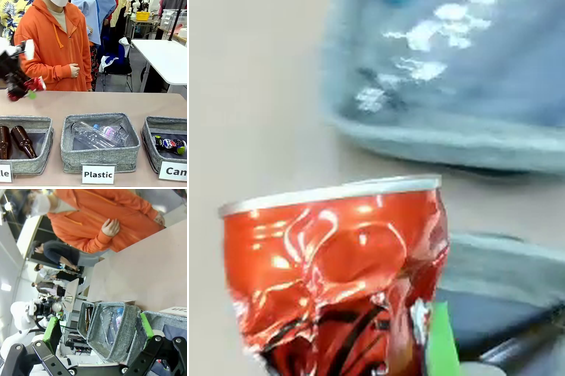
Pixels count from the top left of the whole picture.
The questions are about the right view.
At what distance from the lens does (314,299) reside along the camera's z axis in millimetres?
103

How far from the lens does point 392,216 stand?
4.32 inches

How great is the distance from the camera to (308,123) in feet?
1.402

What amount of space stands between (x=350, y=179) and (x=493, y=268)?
5.07 inches

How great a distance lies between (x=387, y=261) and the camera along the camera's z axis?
0.346 feet

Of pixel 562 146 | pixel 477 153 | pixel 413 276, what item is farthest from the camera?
pixel 477 153

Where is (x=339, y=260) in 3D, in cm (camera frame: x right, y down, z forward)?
(-0.7, 1.4, 10.4)

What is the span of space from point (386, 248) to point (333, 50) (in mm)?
264

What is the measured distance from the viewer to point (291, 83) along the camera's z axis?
0.435 metres

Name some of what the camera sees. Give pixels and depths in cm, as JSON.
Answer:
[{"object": "red can", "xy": [335, 337], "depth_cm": 10.3}]

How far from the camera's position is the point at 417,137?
1.057ft

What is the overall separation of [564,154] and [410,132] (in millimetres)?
95

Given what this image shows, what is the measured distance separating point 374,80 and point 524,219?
0.501ft

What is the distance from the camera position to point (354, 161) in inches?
16.41

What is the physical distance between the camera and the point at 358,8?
1.219 ft

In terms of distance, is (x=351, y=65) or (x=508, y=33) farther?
(x=508, y=33)

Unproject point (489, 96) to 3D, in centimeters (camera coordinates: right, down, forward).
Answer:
(8.5, -6.9, 39.2)

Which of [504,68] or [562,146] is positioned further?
[504,68]
